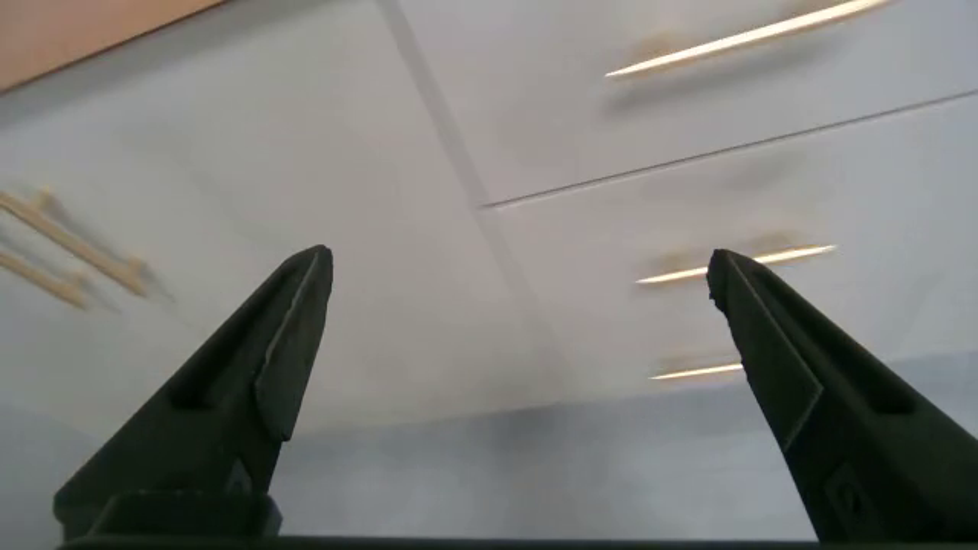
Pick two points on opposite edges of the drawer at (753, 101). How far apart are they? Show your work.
True size ≈ 32.9 cm
Edge pixels: (445, 101), (925, 101)
Apparent size = 925 - 445 = 480 px
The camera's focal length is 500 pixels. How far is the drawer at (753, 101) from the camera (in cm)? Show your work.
Distance = focal length · true size / apparent size = 500 · 32.9 / 480 = 34.3 cm
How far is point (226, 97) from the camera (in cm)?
32.4
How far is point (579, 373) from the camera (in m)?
0.647
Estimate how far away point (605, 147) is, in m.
0.366
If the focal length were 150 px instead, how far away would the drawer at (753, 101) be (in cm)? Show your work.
Distance = focal length · true size / apparent size = 150 · 32.9 / 480 = 10.3 cm
